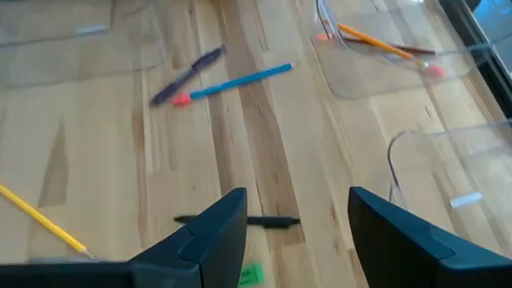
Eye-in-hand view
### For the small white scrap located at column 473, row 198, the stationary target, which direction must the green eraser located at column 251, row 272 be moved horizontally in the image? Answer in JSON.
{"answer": "right"}

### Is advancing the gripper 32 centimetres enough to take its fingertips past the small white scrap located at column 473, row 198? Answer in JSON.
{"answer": true}

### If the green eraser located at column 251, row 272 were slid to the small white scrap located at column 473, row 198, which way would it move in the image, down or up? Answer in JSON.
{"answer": "up"}

